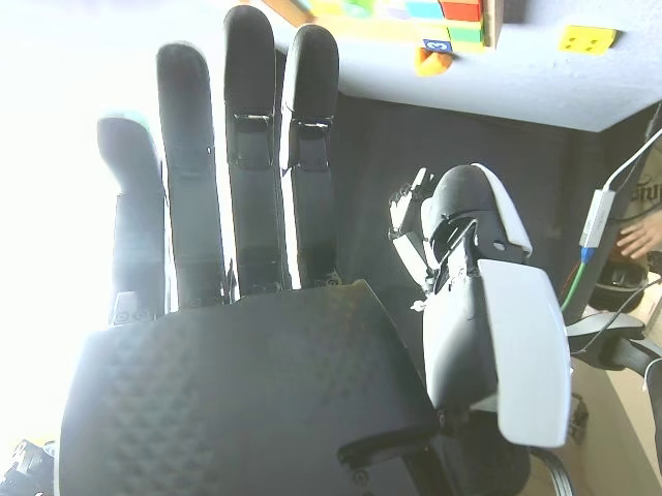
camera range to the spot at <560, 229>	94.8 cm.
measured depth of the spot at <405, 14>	26.6 cm.
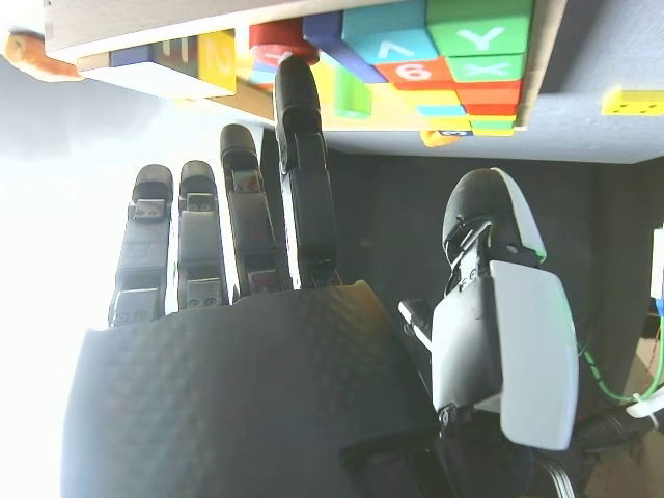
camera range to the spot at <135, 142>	42.9 cm.
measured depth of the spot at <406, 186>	77.1 cm.
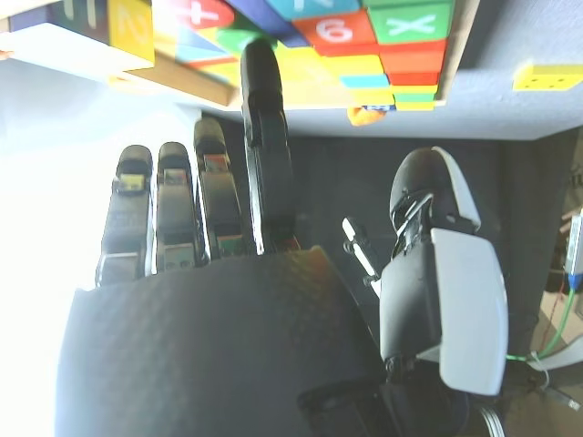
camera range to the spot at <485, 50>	20.9 cm.
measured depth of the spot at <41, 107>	35.8 cm.
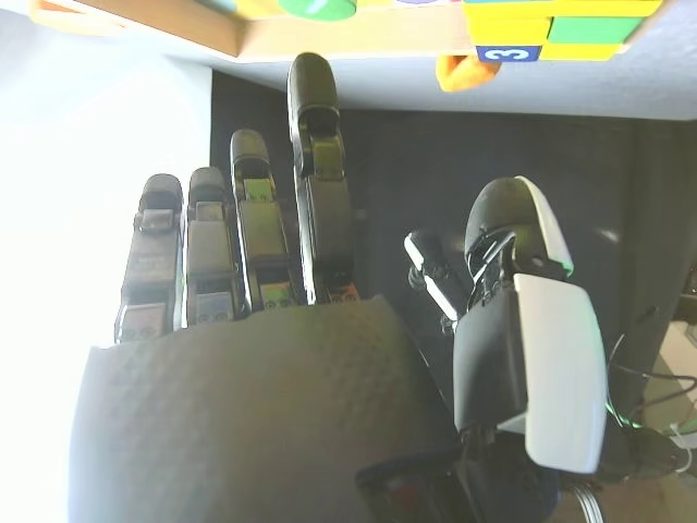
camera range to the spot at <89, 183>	34.1 cm.
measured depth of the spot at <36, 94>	29.8 cm.
